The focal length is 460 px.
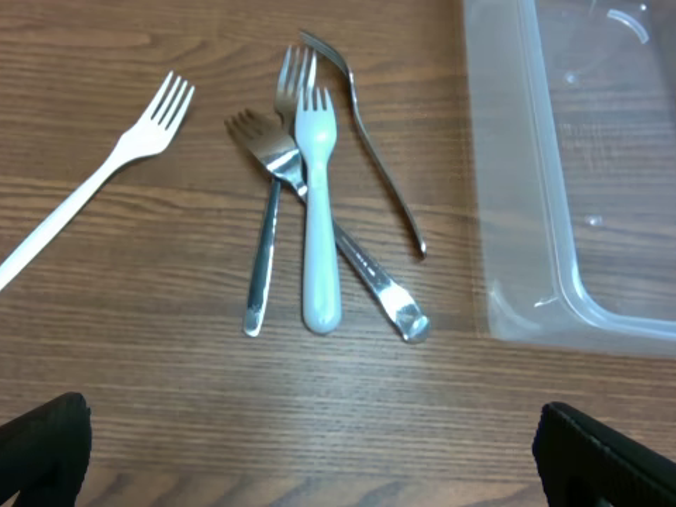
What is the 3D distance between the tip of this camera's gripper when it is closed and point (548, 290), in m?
0.146

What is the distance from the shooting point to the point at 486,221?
0.992 ft

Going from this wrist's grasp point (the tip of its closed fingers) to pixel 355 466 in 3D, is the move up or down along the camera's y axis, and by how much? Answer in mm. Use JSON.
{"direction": "down", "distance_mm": 79}

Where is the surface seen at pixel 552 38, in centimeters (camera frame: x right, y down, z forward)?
(17.1, -17.1, 37.1)

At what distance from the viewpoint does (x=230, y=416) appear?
24.0 centimetres

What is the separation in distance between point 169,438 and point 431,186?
0.219 meters

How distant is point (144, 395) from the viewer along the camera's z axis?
23.7cm

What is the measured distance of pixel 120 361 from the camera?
0.241m

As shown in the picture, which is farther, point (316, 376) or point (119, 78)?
point (119, 78)

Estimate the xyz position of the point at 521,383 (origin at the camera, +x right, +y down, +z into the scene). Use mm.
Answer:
(106, 76, 270)

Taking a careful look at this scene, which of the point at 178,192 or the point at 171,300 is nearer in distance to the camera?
the point at 171,300

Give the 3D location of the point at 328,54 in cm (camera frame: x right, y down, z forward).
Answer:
(-0.7, -14.4, 33.0)

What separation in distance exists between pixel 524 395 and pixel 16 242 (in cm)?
30.8

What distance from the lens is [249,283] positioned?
0.877ft

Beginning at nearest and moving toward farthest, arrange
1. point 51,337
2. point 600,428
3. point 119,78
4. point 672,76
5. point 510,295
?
point 600,428 < point 51,337 < point 510,295 < point 119,78 < point 672,76

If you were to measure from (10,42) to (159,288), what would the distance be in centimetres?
21.2

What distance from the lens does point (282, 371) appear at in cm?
25.2

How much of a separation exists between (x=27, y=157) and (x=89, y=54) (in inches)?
3.45

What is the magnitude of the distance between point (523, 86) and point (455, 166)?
0.285ft

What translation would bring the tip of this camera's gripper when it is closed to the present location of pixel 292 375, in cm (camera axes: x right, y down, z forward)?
(-2.0, 3.4, 15.8)

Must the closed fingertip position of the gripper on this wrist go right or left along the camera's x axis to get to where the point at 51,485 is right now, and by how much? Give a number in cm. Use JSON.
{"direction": "left", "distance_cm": 4.6}

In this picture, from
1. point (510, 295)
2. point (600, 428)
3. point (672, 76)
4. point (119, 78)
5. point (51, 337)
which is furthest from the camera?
point (672, 76)

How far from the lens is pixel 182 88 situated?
1.001 ft

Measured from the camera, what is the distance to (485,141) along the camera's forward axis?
31.0cm

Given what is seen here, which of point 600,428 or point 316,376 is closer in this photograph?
point 600,428

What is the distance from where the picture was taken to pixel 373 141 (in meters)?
0.315

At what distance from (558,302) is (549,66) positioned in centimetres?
24.3
